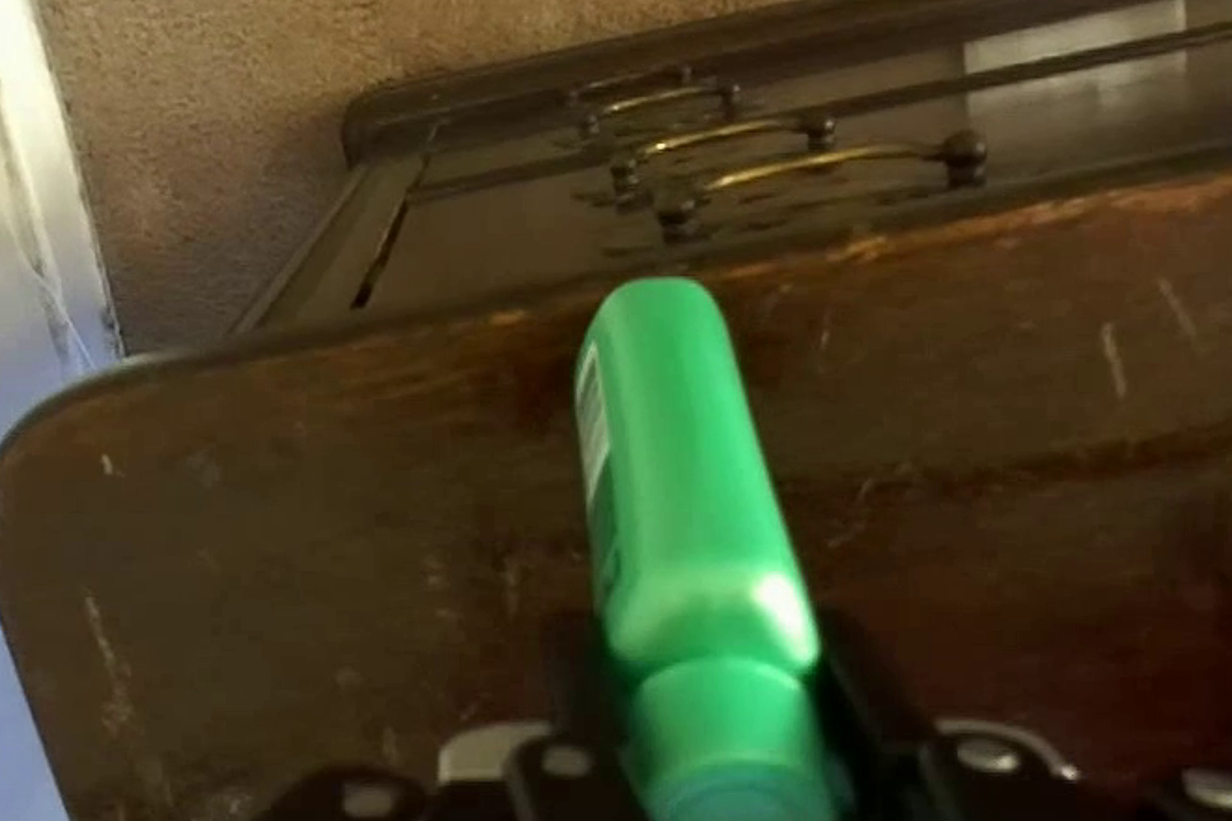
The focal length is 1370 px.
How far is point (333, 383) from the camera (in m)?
0.223
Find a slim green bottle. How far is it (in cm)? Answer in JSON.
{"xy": [684, 471], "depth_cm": 17.2}
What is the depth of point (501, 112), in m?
0.798
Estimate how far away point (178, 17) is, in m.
0.923
